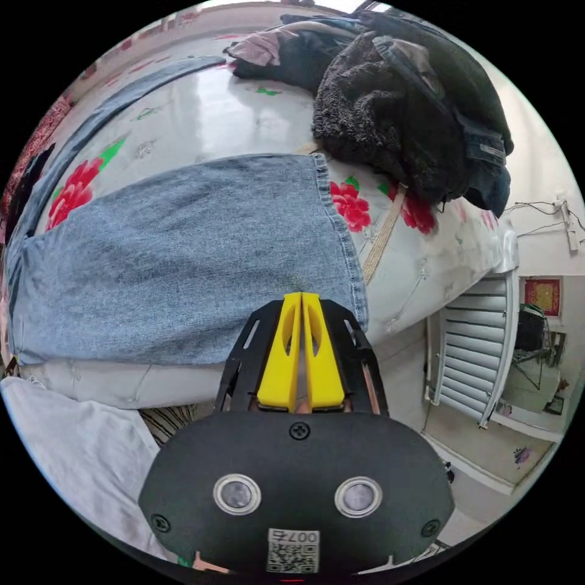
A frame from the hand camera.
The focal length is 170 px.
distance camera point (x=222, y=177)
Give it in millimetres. 152 mm.
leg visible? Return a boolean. True
